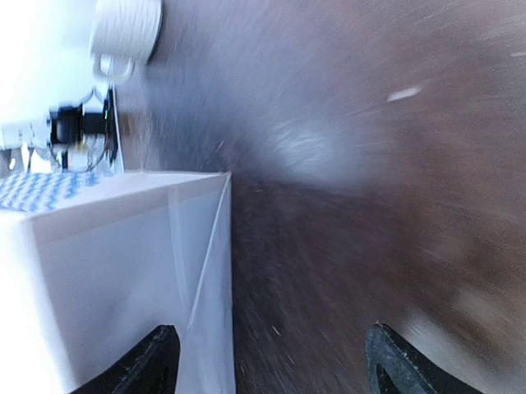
the cup from gripper fingertips: 36.2 centimeters
